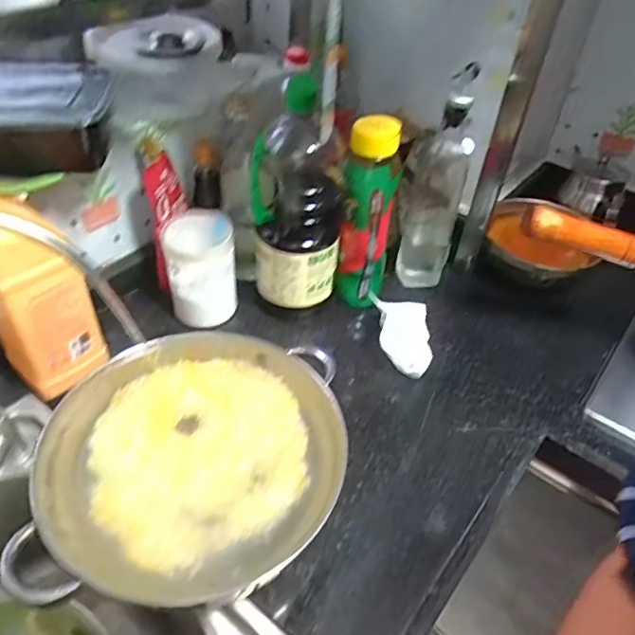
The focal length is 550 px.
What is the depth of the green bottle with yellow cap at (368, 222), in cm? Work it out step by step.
Endpoints: (383, 113), (350, 307)
Actual size ~ 24.3 cm
Size in pixels = sqrt((383 - 350)**2 + (307 - 113)**2) = 197 px
Distance = focal length * actual size / size in pixels = 550 * 24.3 / 197 = 67.8 cm
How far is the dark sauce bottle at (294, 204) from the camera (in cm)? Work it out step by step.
Endpoints: (291, 76), (303, 309)
Actual size ~ 27.6 cm
Size in pixels = sqrt((303 - 291)**2 + (309 - 76)**2) = 233 px
Distance = focal length * actual size / size in pixels = 550 * 27.6 / 233 = 65.2 cm
